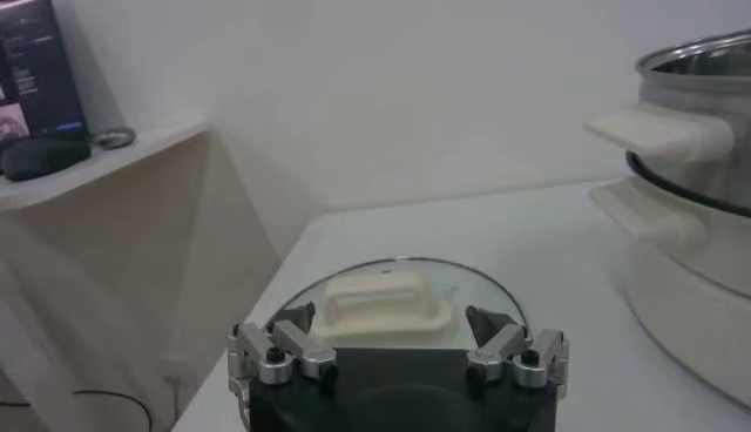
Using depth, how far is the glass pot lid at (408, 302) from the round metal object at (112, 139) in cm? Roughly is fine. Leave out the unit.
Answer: 51
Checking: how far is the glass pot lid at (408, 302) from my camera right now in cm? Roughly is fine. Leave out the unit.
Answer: 36
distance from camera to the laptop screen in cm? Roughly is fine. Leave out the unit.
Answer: 67
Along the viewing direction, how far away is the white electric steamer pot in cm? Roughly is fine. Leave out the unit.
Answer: 25
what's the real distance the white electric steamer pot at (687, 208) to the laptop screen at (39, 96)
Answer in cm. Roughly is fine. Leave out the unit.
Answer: 93
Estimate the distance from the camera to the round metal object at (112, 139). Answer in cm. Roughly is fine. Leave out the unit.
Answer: 56
